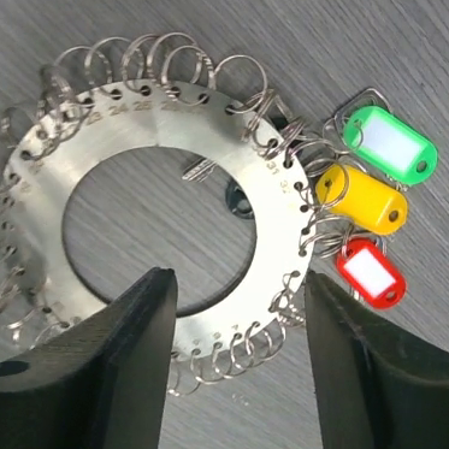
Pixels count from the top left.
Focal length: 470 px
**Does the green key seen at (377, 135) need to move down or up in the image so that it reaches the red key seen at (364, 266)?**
Down

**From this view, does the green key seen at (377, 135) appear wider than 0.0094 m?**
Yes

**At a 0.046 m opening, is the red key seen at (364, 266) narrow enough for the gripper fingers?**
Yes

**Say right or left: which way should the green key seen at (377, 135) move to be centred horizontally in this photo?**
Left

